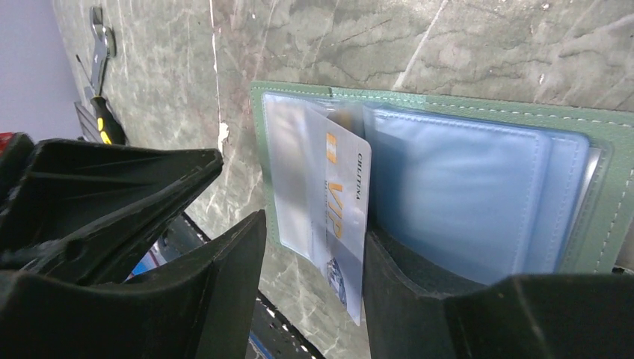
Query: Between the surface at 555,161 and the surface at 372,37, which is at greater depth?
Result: The surface at 372,37.
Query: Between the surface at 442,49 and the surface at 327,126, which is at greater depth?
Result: The surface at 327,126.
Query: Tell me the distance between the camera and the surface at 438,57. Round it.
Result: ~11cm.
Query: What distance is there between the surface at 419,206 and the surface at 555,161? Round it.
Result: ~5cm.
